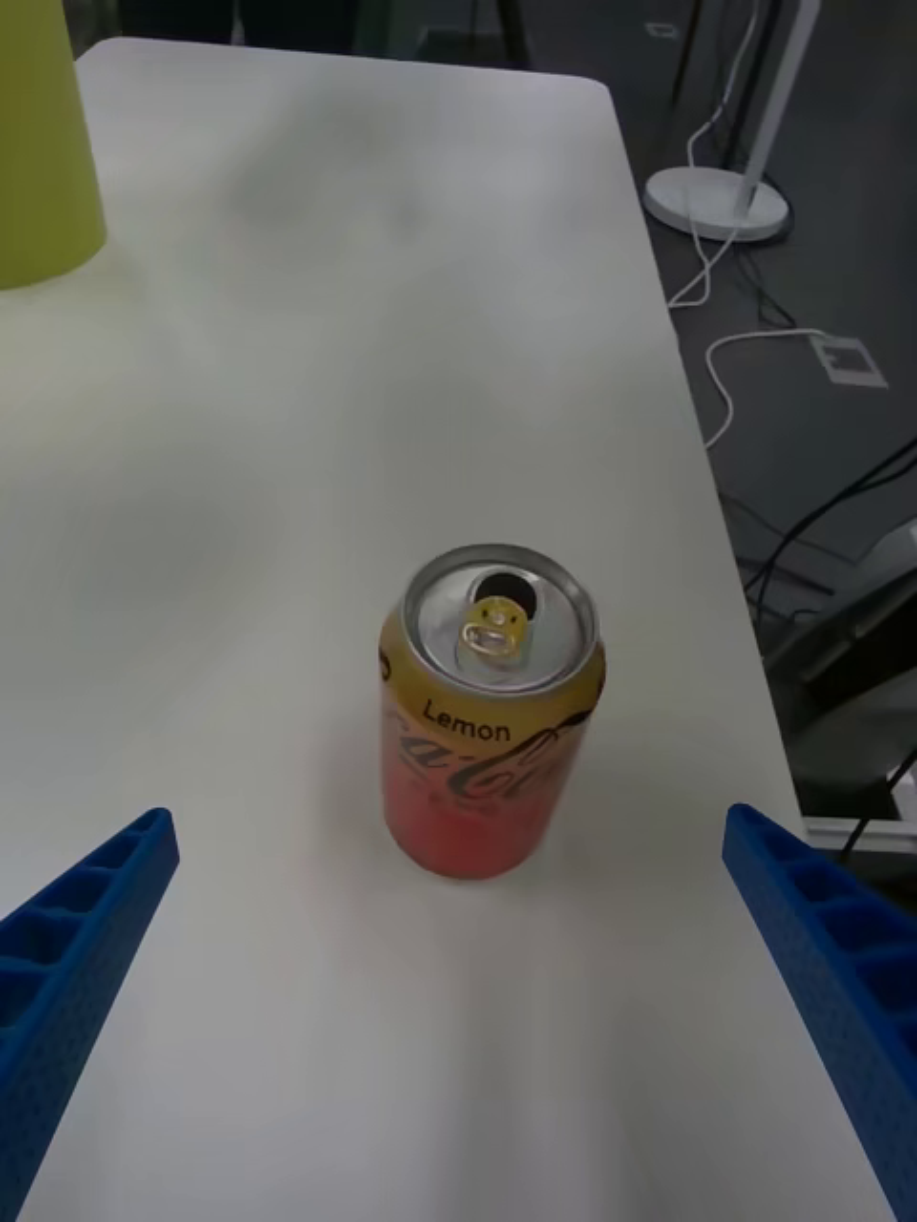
1. Give me the width of the can, please. In centimeters, please.
6.1
